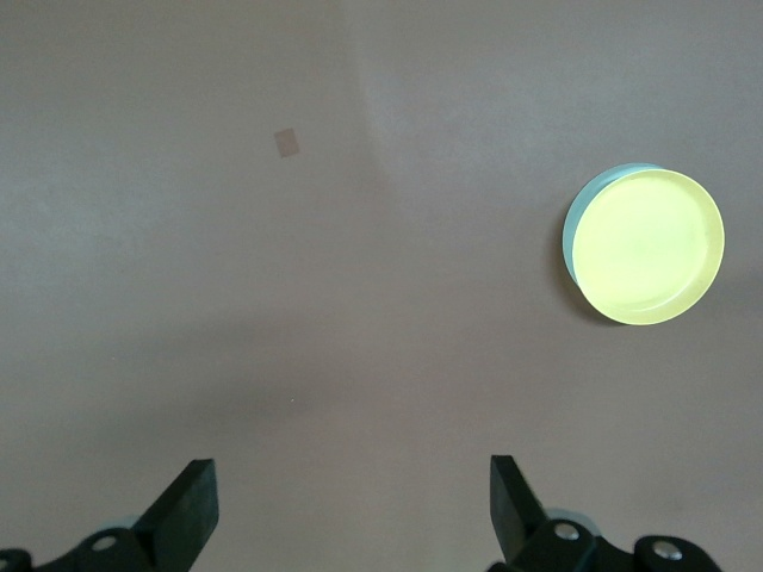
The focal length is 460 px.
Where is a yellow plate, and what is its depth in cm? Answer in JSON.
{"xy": [647, 247], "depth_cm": 57.4}
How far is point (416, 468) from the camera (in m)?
0.616
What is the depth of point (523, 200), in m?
0.565
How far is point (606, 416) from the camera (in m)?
0.615
